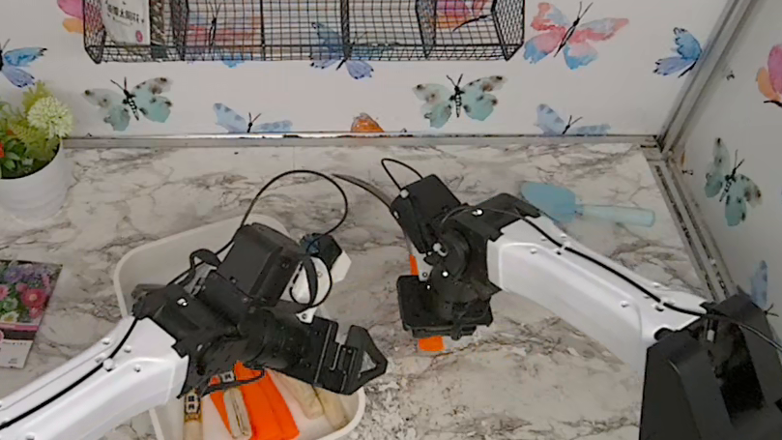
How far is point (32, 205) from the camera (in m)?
1.11
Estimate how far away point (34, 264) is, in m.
1.08
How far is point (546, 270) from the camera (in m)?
0.60
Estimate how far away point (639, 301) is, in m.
0.55
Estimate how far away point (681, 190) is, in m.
1.23
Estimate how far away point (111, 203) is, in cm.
115.9
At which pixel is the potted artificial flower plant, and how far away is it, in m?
(16, 155), 1.022 m
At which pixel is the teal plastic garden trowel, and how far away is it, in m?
(563, 204), 1.149 m
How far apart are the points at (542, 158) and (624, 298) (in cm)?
70.1
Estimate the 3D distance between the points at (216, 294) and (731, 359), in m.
0.41
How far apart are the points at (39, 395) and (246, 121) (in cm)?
82.7
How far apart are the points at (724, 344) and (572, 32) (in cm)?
70.6
